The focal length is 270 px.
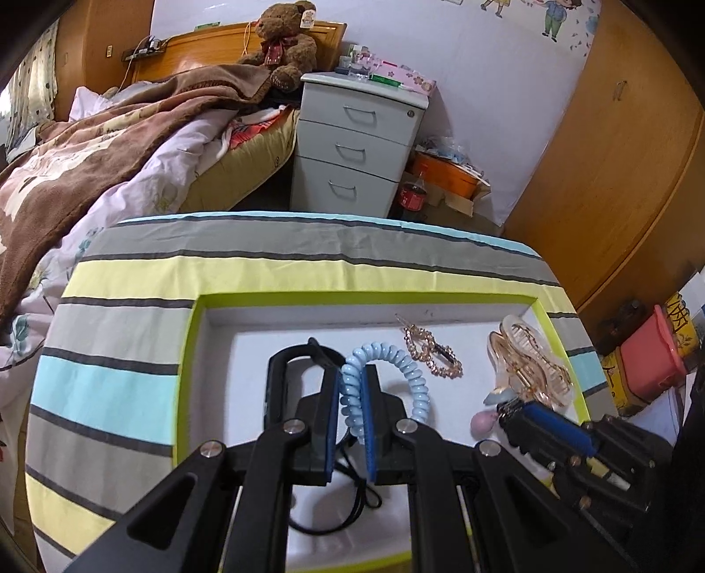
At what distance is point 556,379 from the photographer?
0.510ft

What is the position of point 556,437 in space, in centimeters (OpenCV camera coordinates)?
(10.5, 6.8, 9.4)

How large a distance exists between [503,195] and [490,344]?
1322 mm

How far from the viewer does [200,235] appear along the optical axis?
8.42 inches

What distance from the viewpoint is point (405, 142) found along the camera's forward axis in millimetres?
730

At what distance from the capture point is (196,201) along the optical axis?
0.52 m

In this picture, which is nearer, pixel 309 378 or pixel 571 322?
pixel 309 378

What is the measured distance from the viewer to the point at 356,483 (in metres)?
0.12

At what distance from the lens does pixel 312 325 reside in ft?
0.59

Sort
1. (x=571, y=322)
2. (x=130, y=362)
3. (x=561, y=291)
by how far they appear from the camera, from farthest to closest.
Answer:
(x=561, y=291) > (x=571, y=322) > (x=130, y=362)

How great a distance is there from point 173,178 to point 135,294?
35.8cm

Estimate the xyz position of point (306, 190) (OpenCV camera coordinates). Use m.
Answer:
(-0.158, -0.424, 0.951)

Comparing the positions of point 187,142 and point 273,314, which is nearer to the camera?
point 273,314

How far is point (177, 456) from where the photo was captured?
0.290 ft

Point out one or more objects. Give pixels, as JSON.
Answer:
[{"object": "black band", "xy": [282, 366]}, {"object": "pale blue spiral hair tie", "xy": [388, 375]}]

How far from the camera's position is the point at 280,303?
0.524 feet

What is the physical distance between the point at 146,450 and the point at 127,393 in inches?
1.56

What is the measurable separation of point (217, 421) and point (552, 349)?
0.864ft
